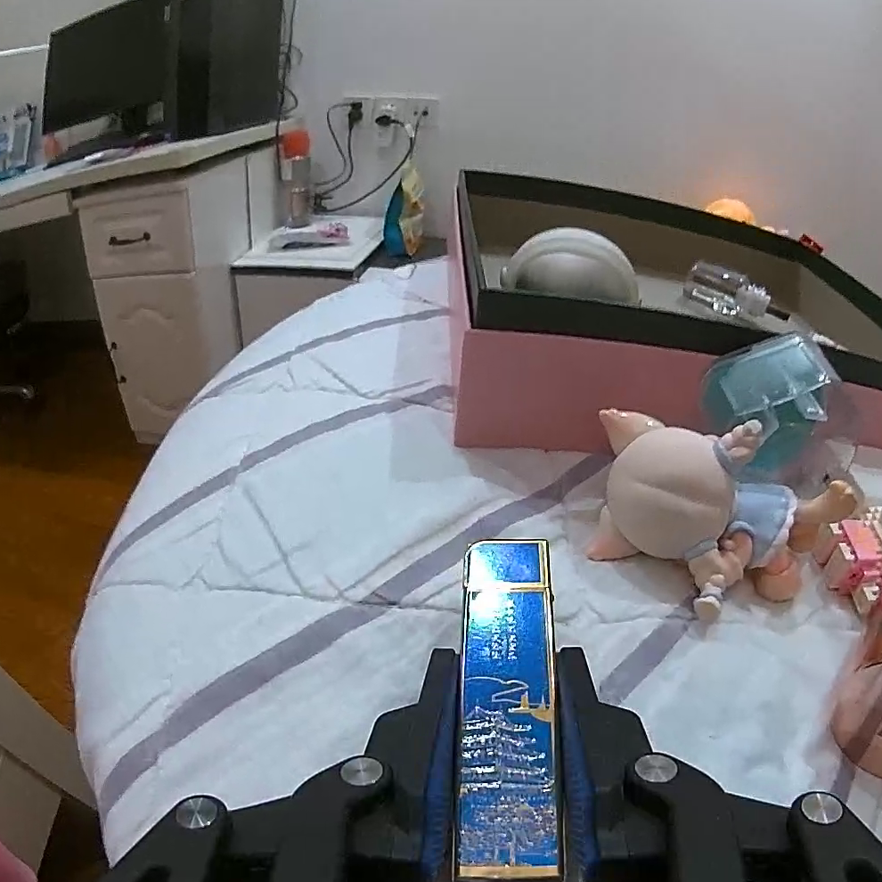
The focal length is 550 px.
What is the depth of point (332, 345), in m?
0.230
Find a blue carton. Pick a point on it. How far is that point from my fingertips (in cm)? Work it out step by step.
Where the fingertips would meet: pixel (499, 667), depth ≈ 13.1 cm
Blue carton: pixel (506, 779), depth ≈ 8.7 cm
Forward = object depth - fingertip depth = 8.7 - 13.1 = -4.4 cm
Right of the fingertips ≈ 0.1 cm
Down from the fingertips ≈ 0.9 cm
Distance = √(forward² + right² + down²) = √((-4.4)² + 0.1² + 0.9²) = 4.5 cm
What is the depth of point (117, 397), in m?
1.313
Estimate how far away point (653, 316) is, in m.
0.166
